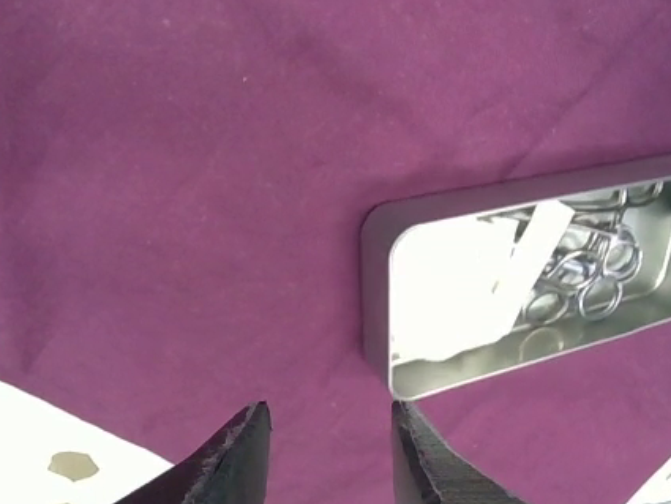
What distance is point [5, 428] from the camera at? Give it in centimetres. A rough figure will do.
25
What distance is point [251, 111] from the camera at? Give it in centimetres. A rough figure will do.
23
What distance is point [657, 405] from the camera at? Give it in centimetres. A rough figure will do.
41
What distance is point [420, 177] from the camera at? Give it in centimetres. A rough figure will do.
27
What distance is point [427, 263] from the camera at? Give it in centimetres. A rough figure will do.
28
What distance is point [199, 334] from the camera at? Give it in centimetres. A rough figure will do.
26
